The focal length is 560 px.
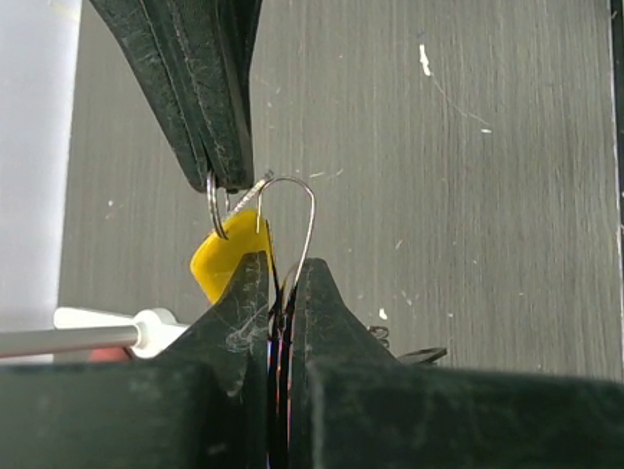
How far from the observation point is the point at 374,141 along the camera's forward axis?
0.536 m

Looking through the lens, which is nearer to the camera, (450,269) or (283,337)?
(283,337)

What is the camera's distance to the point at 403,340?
507 millimetres

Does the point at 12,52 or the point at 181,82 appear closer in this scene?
the point at 181,82

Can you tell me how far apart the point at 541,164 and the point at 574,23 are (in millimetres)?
115

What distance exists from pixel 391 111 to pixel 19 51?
57.0 cm

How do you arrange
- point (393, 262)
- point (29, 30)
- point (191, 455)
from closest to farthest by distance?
point (191, 455), point (393, 262), point (29, 30)

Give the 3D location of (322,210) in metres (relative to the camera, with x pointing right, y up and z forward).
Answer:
(0.010, 0.024, 0.562)

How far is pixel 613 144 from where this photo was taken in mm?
426

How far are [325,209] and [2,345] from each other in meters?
0.324

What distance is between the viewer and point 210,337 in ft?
0.293

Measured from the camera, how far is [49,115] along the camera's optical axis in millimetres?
811

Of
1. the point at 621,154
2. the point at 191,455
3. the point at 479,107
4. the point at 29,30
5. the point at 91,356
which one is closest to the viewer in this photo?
the point at 191,455

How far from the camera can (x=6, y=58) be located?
0.756 m

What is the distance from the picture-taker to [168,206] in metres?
0.683

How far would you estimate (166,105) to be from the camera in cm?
11.1

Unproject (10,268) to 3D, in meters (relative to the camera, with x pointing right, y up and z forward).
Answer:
(-0.420, -0.047, 0.767)

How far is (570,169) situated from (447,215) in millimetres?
103

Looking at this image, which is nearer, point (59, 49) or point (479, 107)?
point (479, 107)

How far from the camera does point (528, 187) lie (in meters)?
0.457

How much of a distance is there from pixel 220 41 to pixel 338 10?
505 millimetres

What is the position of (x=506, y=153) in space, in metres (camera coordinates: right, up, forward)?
(0.161, 0.068, 0.469)

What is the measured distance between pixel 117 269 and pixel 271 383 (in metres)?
0.690
